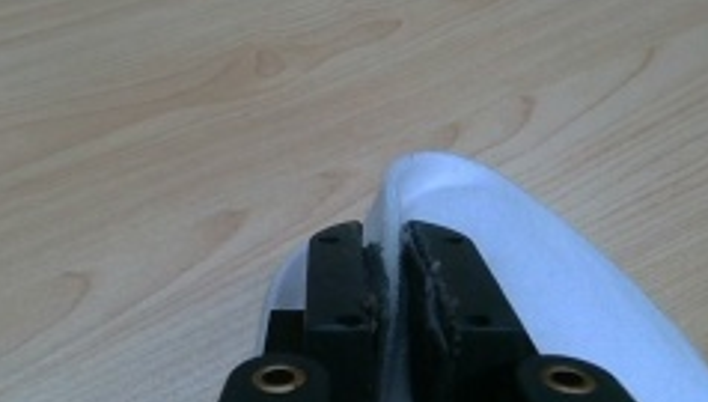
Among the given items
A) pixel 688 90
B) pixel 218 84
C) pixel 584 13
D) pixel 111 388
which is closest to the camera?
pixel 111 388

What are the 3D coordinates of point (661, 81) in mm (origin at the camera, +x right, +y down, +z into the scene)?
(119, -46, 260)

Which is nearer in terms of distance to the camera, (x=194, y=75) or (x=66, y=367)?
(x=66, y=367)

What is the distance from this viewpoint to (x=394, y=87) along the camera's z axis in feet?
0.800

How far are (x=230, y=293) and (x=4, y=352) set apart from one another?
0.208 ft

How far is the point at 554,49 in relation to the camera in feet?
0.871

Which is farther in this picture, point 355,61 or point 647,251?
point 355,61

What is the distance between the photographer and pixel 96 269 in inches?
7.33

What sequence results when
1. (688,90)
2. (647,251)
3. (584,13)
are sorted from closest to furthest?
(647,251) < (688,90) < (584,13)

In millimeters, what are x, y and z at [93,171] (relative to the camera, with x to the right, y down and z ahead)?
(-85, -10, 208)

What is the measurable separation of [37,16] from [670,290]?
0.808 feet

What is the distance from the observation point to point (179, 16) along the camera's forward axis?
10.07 inches

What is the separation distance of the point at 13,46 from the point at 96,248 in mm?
99

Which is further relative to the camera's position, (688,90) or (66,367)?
(688,90)

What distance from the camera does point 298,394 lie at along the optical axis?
69 mm

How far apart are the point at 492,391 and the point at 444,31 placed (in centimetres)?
20.9

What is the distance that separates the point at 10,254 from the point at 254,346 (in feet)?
0.260

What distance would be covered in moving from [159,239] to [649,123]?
18.0 cm

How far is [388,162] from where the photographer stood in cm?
22.2

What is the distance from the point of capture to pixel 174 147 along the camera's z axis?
0.216 meters

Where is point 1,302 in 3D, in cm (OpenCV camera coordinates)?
(-10.1, 2.9, 17.7)

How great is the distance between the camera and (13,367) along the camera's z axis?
0.166 meters

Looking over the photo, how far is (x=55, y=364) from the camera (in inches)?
6.62
